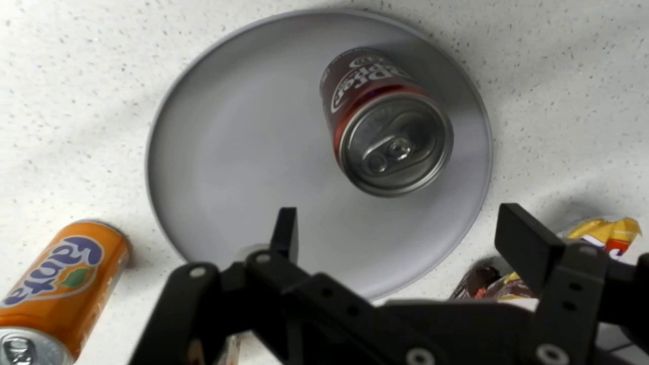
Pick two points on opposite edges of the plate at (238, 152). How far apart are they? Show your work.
Physical span ≈ 25.4 cm
Edges: (159, 111), (489, 181)
Span in the image = √((489 − 159)² + (181 − 111)²) = 337 px
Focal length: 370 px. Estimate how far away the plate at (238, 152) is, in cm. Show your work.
Depth = focal length × physical span ÷ span in the image = 370 × 25.4 ÷ 337 = 27.9 cm
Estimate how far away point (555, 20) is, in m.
0.256
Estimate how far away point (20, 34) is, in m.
0.228
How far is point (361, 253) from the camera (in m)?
0.341
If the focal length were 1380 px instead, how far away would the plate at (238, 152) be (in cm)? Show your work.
Depth = focal length × physical span ÷ span in the image = 1380 × 25.4 ÷ 337 = 104.0 cm
